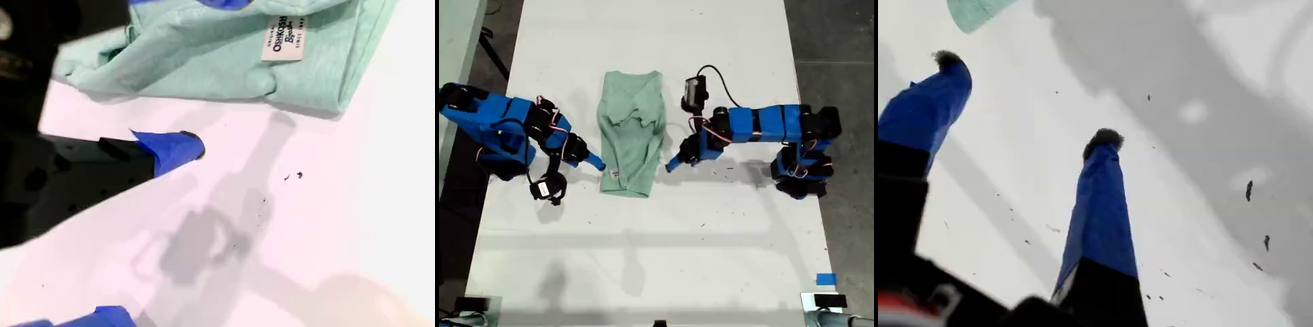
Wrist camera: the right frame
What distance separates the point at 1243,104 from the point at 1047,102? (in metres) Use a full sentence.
The Euclidean distance from the point at 1243,104 to the point at 1047,102 measures 0.104 m.
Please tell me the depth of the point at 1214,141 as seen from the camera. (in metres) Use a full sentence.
From the viewpoint of this photo, the point at 1214,141 is 0.196 m away.
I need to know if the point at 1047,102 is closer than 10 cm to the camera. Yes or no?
no
